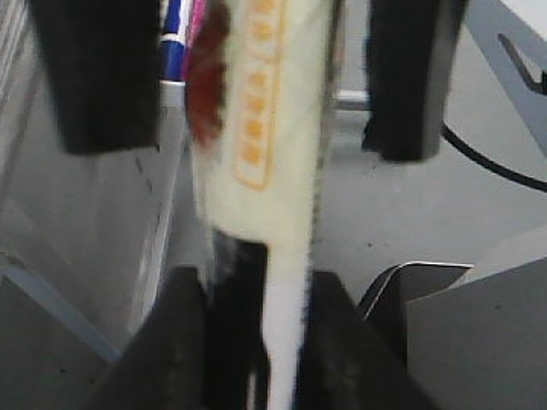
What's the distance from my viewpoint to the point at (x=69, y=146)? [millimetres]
About 100 millimetres.
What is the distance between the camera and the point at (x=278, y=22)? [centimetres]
About 8.8 centimetres.
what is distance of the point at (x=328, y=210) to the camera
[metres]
About 1.168 metres.
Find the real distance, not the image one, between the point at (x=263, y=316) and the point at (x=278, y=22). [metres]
About 0.040 metres.
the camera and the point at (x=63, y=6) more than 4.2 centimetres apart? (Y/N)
Y.
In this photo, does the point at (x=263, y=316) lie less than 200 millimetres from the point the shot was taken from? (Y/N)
Y.
